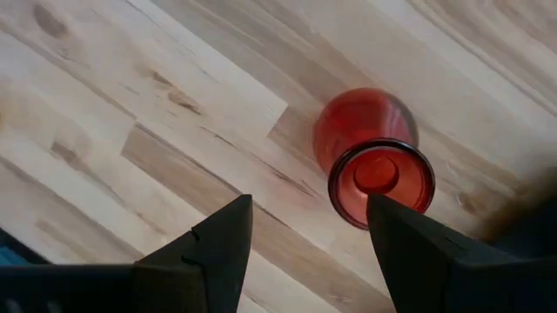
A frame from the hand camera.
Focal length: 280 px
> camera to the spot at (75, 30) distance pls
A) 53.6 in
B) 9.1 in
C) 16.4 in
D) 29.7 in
B
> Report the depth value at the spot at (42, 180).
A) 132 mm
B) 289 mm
B
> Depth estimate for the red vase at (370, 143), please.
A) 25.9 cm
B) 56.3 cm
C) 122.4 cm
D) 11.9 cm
D
